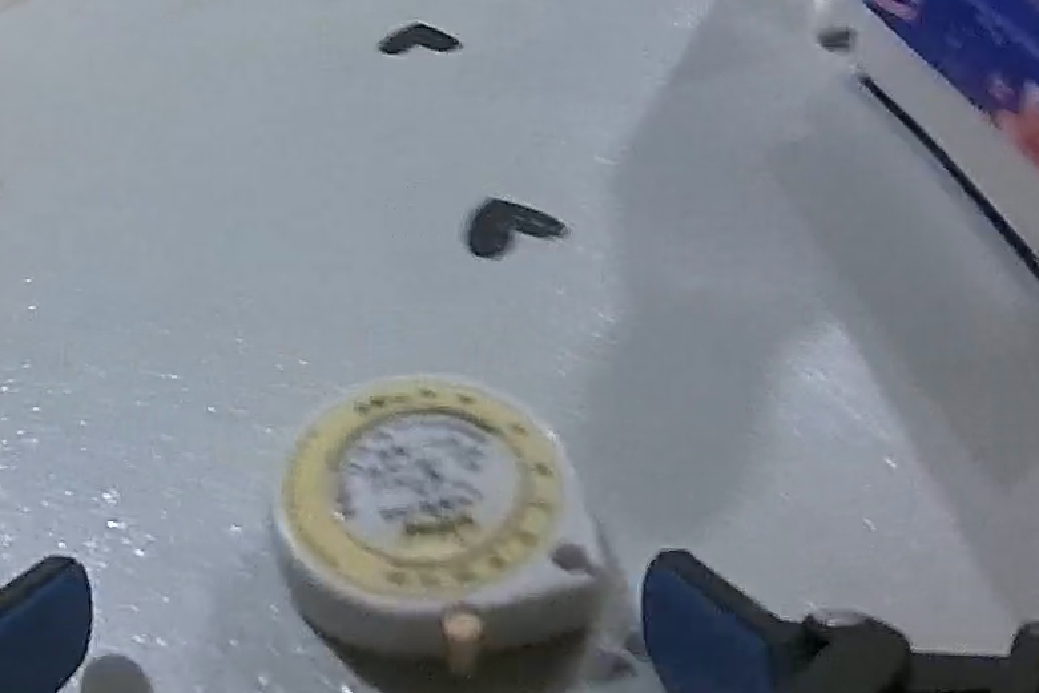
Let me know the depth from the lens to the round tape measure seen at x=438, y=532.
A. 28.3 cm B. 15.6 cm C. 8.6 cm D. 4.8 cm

B. 15.6 cm

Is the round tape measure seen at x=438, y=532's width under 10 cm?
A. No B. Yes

B. Yes

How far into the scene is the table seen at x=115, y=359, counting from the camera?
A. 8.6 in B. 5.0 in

A. 8.6 in

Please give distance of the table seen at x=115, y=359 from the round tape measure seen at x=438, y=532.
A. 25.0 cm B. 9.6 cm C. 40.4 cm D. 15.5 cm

B. 9.6 cm

